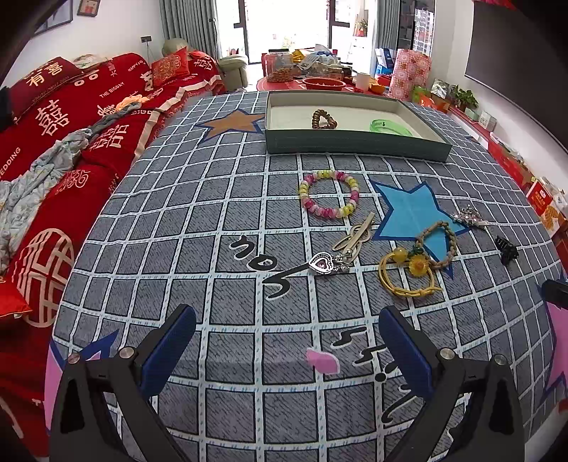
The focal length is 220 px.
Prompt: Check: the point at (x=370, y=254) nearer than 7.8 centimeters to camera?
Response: no

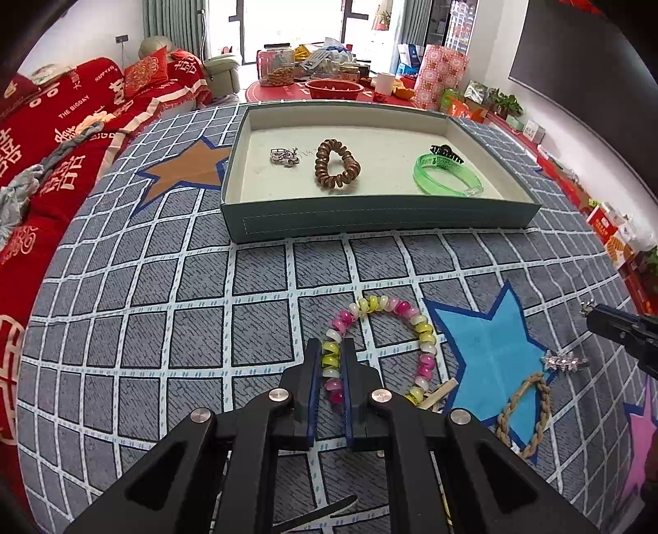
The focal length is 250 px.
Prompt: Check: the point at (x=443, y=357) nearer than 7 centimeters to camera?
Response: no

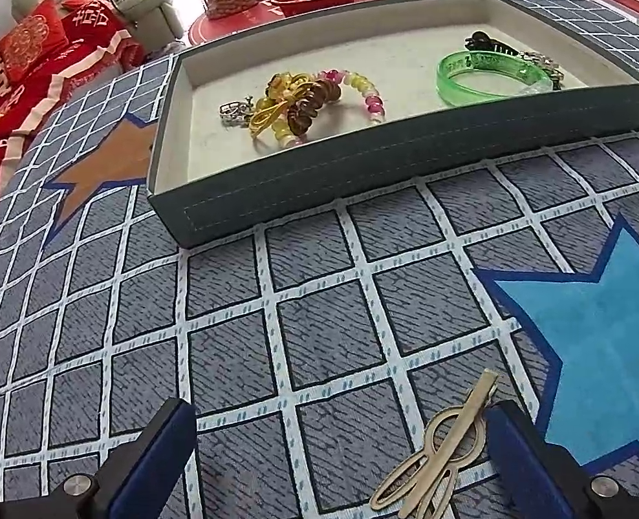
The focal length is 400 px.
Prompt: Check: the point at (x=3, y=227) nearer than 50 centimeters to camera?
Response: yes

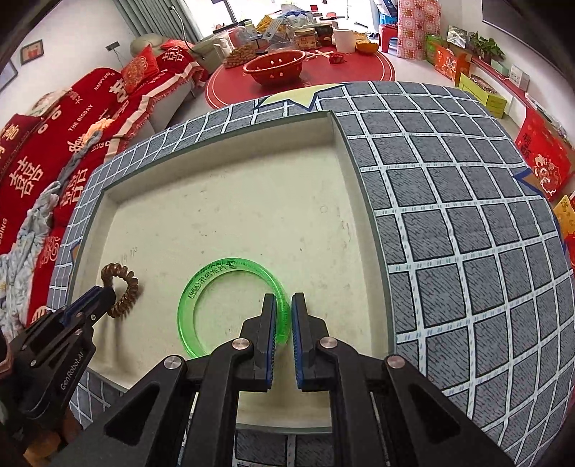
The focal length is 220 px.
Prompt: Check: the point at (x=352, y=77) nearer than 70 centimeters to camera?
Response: yes

